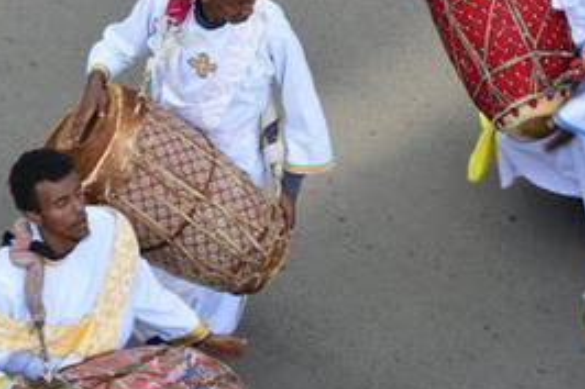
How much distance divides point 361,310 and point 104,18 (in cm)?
247

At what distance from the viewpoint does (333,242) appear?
47.4 ft

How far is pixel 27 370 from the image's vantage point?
11134 millimetres

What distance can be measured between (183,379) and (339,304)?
309cm

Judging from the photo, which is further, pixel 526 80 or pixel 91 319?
pixel 526 80

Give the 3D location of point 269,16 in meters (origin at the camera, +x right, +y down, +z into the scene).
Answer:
(-0.07, -0.56, 12.47)

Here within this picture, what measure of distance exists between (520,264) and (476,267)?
16cm

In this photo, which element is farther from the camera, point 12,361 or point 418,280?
point 418,280

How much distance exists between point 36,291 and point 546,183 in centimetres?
358

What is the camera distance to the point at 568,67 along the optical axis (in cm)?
1337

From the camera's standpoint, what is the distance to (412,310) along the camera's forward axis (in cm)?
1402

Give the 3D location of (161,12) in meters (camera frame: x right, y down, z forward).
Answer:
(-0.41, -0.57, 12.56)

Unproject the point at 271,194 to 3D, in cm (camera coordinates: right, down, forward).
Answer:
(-7, 0, 1279)

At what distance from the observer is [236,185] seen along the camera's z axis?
12245 millimetres

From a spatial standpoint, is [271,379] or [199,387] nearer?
[199,387]

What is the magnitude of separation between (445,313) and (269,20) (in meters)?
1.91

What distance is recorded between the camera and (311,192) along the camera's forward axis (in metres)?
14.8

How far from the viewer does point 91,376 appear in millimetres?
10856

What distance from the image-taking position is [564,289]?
46.4ft

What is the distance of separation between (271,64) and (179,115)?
332 millimetres

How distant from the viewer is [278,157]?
12.9m
